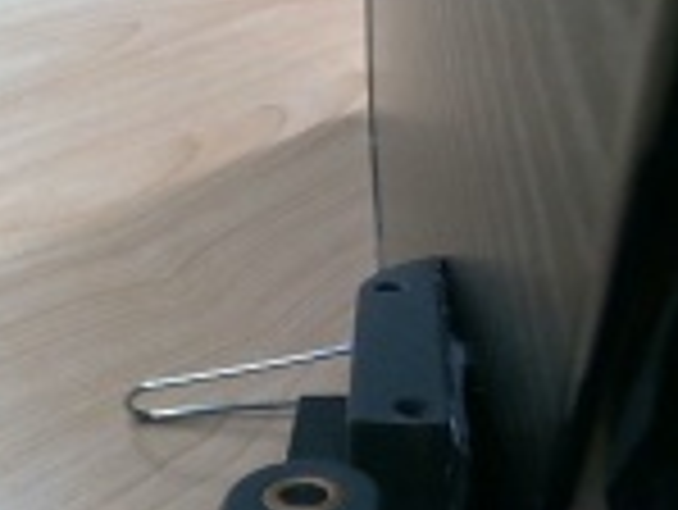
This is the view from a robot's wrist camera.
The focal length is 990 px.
Input: Looking at this photo, what's the depth of the spot at pixel column 20, row 380?
Output: Around 270 millimetres.
Input: For this image, determine the depth of the spot at pixel column 184, row 179.
Output: Around 341 millimetres.
Input: For this photo, is the spot at pixel column 11, row 29 or the spot at pixel column 552, row 412 closer to the camera?
Output: The spot at pixel column 552, row 412.
Input: What's the range from the camera to the spot at pixel column 243, row 220?
Output: Around 335 millimetres.
Input: Estimate the true distance between the spot at pixel column 552, row 412 and the spot at pixel column 20, row 380.
Output: Around 230 millimetres.
Input: what is distance of the spot at pixel column 138, row 188 to the camera
Output: Around 332 millimetres.
Input: From where this photo was taken, how far away is the spot at pixel column 97, row 229?
Output: Around 315 millimetres.
